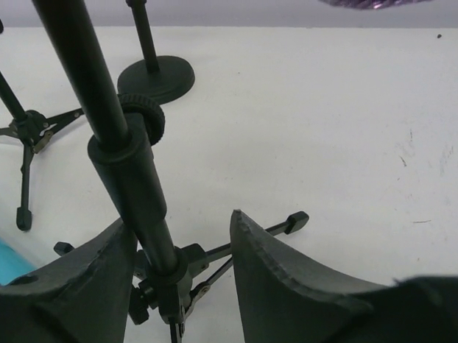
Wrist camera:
Question: Work out how far left or right the small black tripod stand @ (32, 128) is from the claw. I need it in cm.
Answer: 17.1 cm to the left

Question: From the fingertips, how far forward (along the gripper axis) is the small black tripod stand @ (32, 128)? I need it in cm.
Answer: approximately 18.9 cm

